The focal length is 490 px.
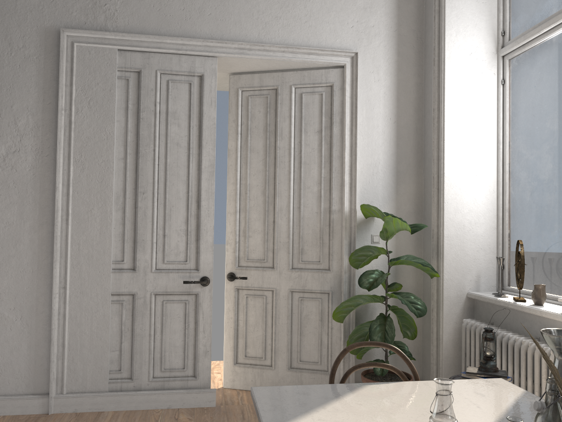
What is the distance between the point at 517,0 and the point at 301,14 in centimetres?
171

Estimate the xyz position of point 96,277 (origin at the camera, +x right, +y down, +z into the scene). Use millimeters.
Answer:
(-1427, 484, 3772)

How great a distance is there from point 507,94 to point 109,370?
383 centimetres

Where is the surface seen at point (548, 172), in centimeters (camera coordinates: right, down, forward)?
(188, -30, 342)

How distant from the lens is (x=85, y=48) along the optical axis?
381 centimetres

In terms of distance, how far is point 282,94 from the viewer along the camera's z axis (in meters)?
4.28

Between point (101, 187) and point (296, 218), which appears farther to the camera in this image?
point (296, 218)

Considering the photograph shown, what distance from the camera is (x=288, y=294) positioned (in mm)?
4198

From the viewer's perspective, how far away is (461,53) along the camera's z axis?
392cm

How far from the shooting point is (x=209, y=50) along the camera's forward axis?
13.0ft

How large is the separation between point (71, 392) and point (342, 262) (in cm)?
235

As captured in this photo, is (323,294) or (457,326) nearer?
(457,326)

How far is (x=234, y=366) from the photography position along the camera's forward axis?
4.29 m

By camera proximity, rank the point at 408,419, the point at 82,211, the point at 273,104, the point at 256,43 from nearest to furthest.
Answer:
the point at 408,419 → the point at 82,211 → the point at 256,43 → the point at 273,104

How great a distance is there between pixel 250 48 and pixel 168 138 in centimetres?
100

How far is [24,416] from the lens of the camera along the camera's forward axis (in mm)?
3610

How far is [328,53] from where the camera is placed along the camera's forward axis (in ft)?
13.4

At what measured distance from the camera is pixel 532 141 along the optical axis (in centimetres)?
360

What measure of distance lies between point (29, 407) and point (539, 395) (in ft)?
11.5

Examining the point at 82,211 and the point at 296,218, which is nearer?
the point at 82,211

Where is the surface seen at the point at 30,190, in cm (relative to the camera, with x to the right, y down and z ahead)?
(-191, -19, 371)

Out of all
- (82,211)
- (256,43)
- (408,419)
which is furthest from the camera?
(256,43)

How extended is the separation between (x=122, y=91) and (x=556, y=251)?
11.2ft
